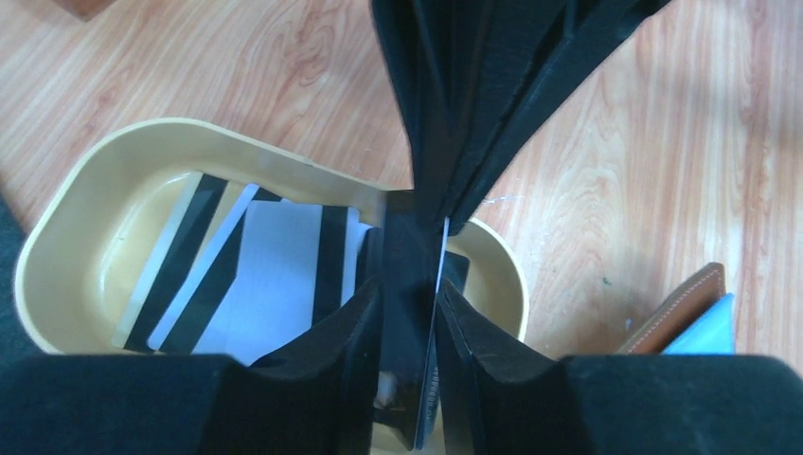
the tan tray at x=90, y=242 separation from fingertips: 0.140 m.
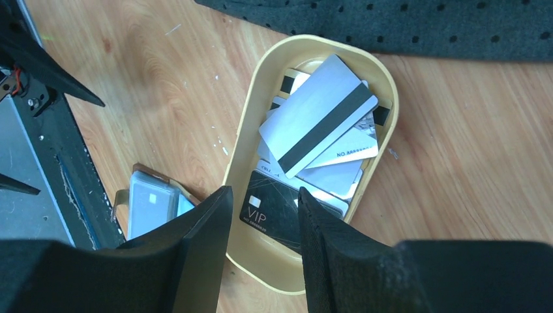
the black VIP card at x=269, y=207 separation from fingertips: 0.105 m.
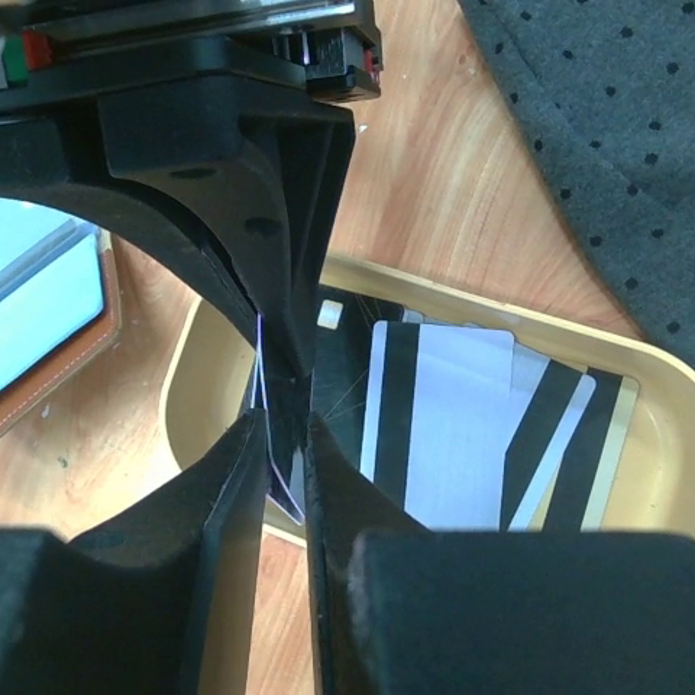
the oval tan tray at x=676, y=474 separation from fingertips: 0.163 m.
